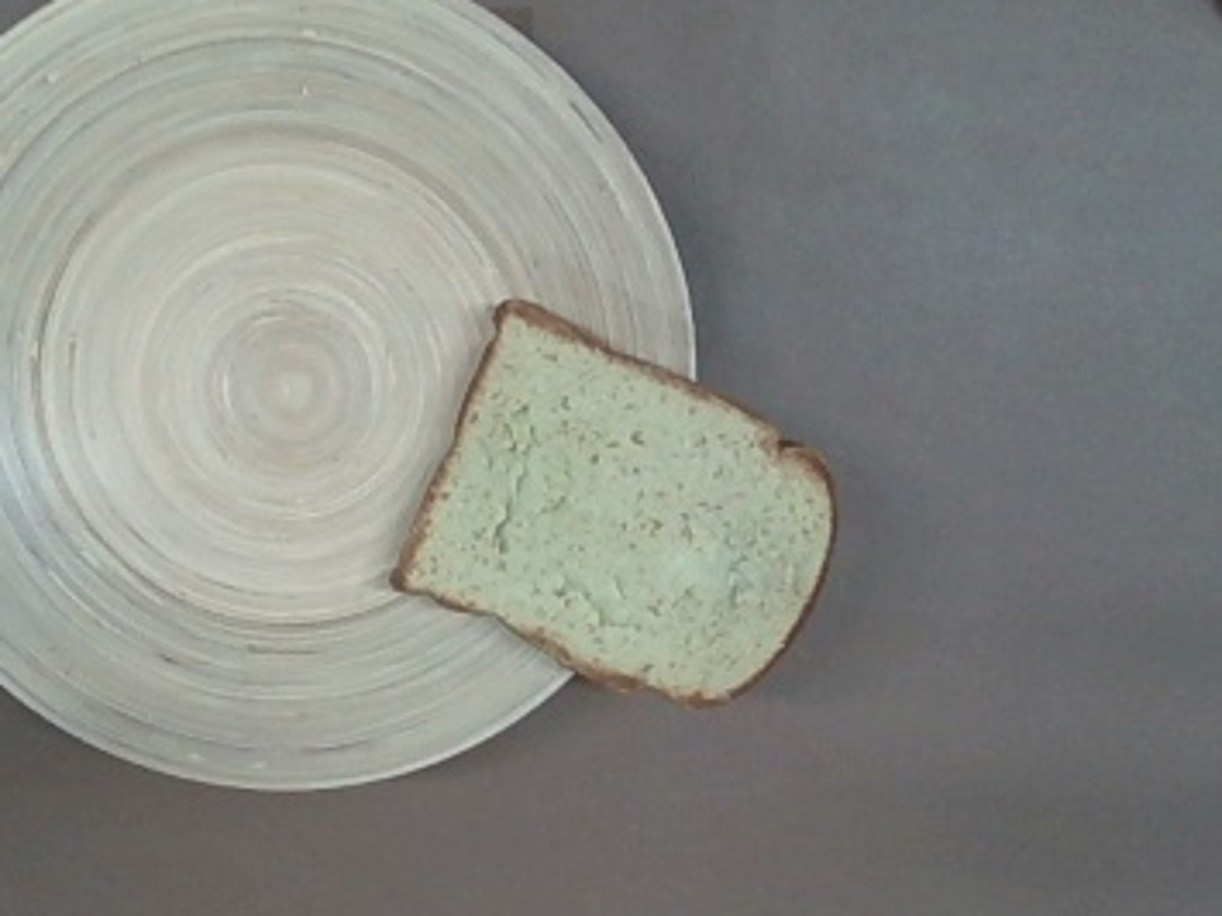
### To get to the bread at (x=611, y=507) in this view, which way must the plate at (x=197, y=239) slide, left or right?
Right

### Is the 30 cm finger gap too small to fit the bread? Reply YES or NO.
NO

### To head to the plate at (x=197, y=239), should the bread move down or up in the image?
Up

